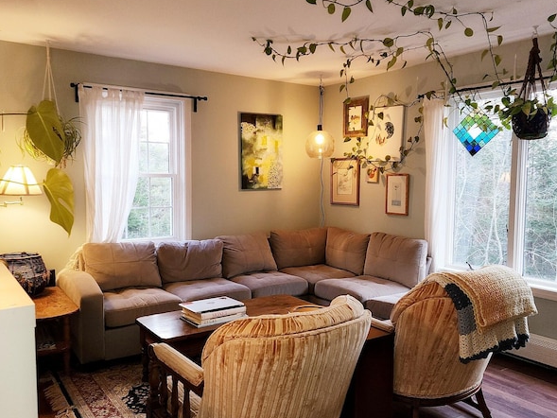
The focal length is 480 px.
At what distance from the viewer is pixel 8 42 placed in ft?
12.2

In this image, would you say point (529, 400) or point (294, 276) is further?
point (294, 276)

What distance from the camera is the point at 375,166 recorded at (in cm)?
495

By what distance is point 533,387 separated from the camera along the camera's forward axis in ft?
10.8

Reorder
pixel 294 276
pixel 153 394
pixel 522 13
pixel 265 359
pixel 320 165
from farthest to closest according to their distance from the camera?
1. pixel 320 165
2. pixel 294 276
3. pixel 522 13
4. pixel 153 394
5. pixel 265 359

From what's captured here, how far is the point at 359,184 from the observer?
16.9 feet

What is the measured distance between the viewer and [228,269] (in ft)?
14.8

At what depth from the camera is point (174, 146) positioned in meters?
4.63

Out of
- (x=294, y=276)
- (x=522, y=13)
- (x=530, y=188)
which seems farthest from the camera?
(x=294, y=276)

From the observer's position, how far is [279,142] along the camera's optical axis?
527 centimetres

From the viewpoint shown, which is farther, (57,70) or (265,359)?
(57,70)

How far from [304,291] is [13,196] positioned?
2598mm

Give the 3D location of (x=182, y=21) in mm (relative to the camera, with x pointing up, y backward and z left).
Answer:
(1264, -3212, 644)

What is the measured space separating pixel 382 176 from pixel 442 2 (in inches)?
87.4

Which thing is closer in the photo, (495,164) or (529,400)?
(529,400)

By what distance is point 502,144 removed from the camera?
3.95 meters

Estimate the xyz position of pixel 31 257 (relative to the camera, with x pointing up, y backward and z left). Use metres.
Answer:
(-0.36, -3.49, 1.82)

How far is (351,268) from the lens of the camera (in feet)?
15.7

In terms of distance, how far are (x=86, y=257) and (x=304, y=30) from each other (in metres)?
2.47

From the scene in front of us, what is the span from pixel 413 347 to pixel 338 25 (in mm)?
2187

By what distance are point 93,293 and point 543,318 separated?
335 centimetres

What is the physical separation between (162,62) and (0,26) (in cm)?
139

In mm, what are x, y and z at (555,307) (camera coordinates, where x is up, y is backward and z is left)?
(-739, -3590, -2071)
